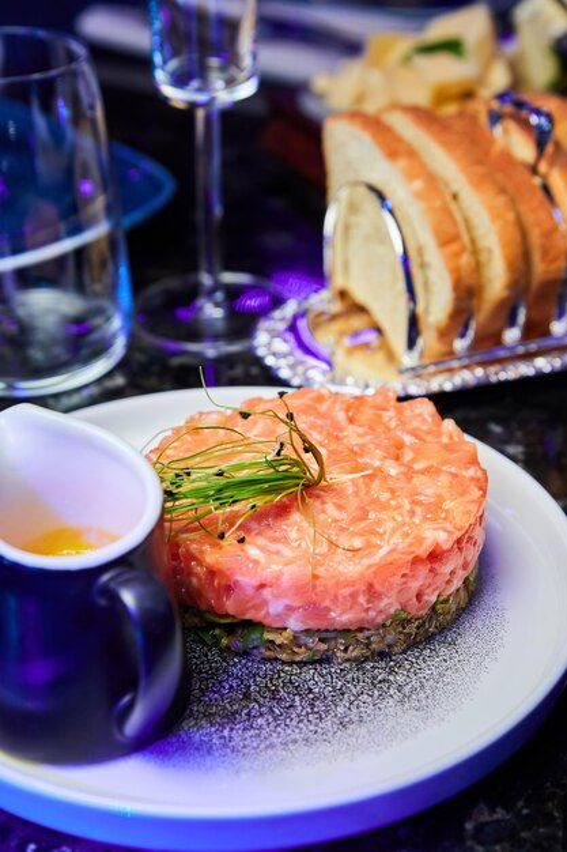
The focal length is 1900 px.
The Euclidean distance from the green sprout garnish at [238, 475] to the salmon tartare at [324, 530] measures 0.032 metres.
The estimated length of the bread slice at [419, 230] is 0.098 metres.
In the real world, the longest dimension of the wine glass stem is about 0.081 metres.
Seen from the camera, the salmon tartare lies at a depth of 0.526 metres.
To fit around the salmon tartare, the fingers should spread 0.088 metres.
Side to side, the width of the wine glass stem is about 0.010 metres.
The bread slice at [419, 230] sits 0.699 metres from the camera.
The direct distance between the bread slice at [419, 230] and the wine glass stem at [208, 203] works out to 0.101 metres.
